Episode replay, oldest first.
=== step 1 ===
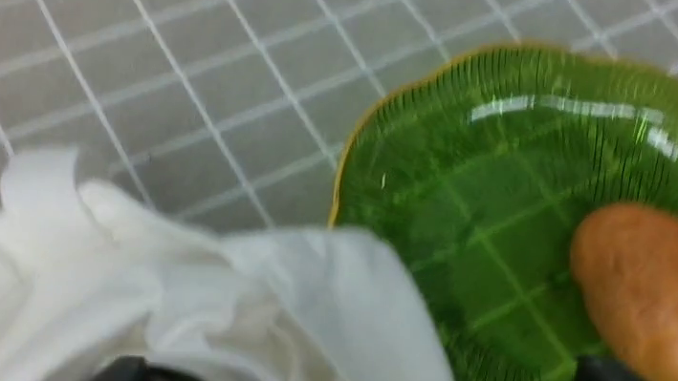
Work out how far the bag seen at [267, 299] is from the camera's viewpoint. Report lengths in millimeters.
Somewhere near 224 mm.
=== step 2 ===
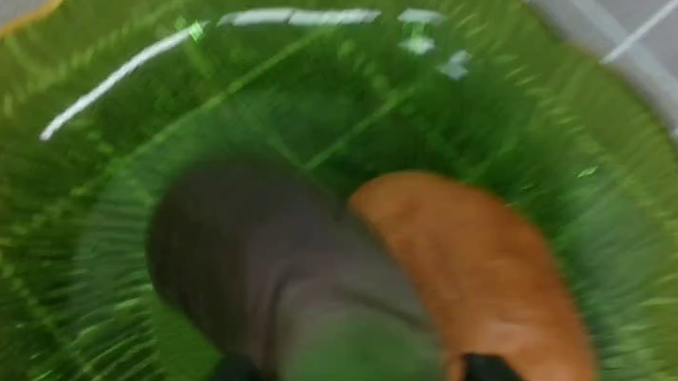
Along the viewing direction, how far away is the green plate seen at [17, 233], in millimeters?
Its depth is about 263 mm.
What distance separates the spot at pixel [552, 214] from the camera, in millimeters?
Approximately 299 mm.
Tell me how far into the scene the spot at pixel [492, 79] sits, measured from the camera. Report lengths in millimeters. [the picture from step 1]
456 mm or so.
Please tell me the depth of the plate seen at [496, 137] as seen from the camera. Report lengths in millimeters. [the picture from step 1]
The plate seen at [496, 137] sits about 462 mm away.
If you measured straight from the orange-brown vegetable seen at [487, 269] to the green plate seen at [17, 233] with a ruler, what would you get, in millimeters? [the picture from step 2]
141 mm or so.
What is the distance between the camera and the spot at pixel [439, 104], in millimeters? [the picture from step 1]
Depth: 447 mm.
